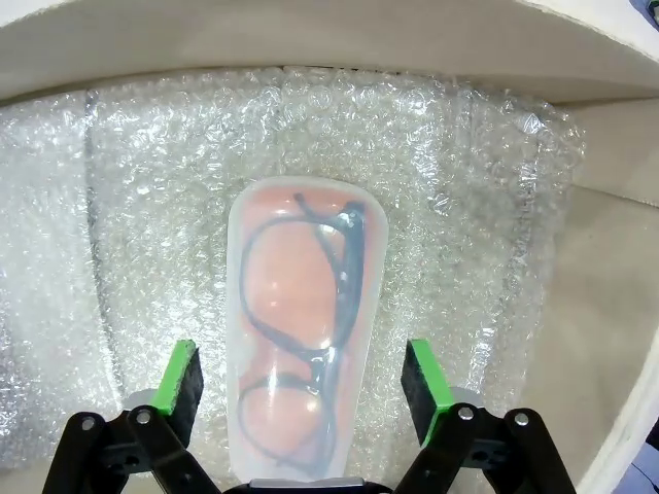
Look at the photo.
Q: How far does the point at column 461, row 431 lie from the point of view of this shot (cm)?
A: 8.7
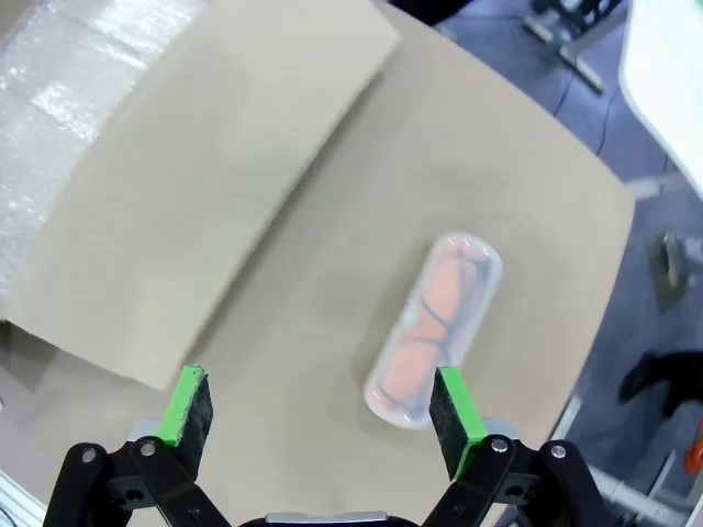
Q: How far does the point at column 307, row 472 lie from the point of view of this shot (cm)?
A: 30.1
